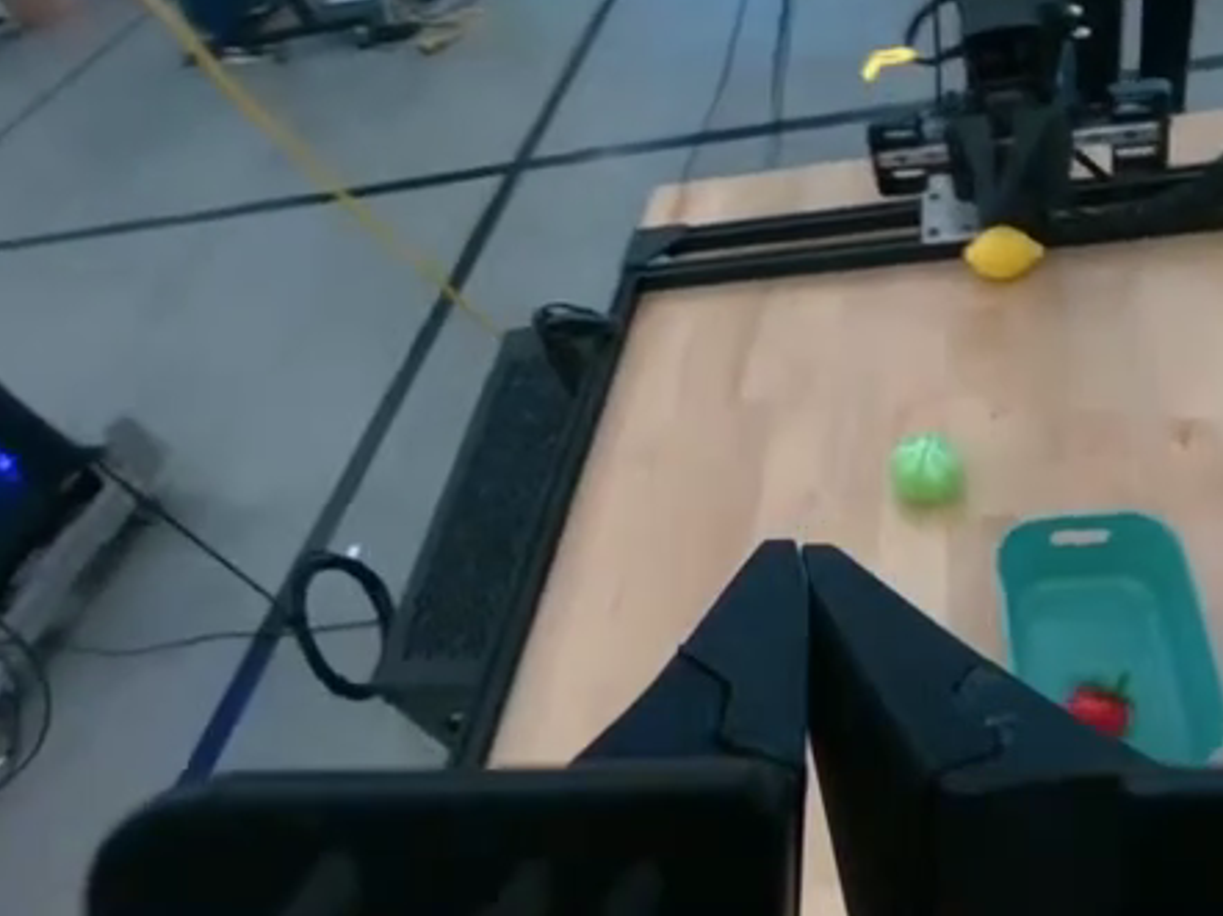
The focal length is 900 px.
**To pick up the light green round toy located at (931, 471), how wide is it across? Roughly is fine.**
The width of the light green round toy located at (931, 471) is 5 centimetres.

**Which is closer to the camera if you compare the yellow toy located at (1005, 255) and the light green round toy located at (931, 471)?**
The yellow toy located at (1005, 255) and the light green round toy located at (931, 471) differ in depth, and the closer of them is the light green round toy.

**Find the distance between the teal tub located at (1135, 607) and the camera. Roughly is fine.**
The teal tub located at (1135, 607) lies at roughly 54 centimetres from the camera.

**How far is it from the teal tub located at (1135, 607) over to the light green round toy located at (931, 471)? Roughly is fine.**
The straight-line distance between the teal tub located at (1135, 607) and the light green round toy located at (931, 471) is 15 centimetres.

